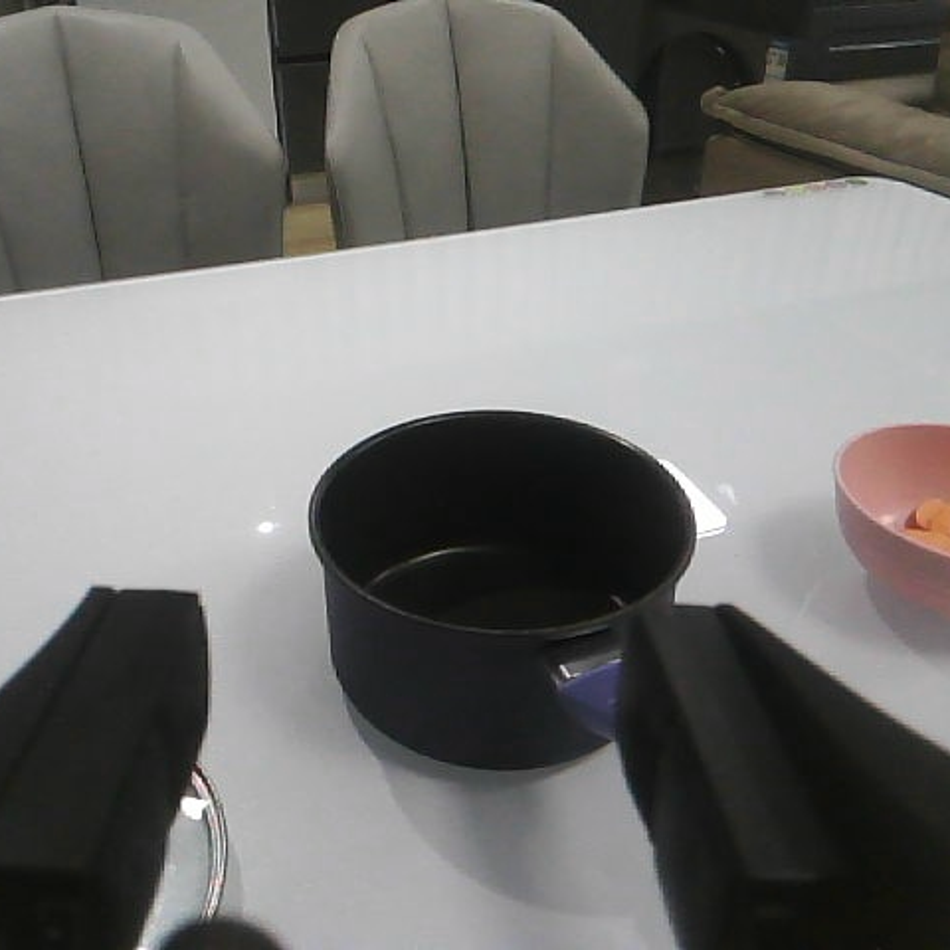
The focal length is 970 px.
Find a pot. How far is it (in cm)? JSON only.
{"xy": [493, 545], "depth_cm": 53.2}
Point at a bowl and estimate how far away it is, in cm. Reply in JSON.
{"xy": [899, 466], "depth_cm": 53.0}
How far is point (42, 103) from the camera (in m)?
1.20
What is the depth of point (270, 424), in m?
0.66
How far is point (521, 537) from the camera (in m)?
0.53
